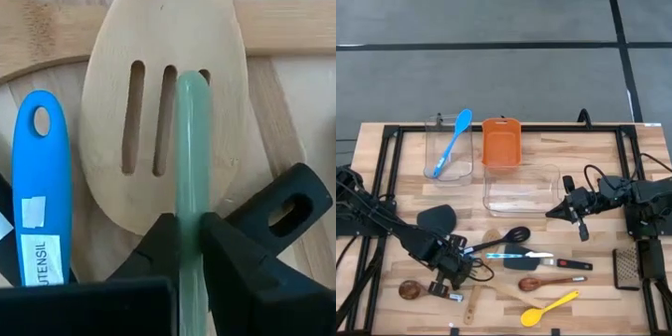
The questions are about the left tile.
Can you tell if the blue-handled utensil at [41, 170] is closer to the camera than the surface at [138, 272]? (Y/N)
N
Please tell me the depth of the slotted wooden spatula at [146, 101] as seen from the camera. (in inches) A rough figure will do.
4 in
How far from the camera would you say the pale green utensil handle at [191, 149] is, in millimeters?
103 mm
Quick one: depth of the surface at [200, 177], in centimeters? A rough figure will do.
10 cm
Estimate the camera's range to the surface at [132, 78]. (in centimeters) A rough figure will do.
11 cm
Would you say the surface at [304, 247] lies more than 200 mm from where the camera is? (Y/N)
N
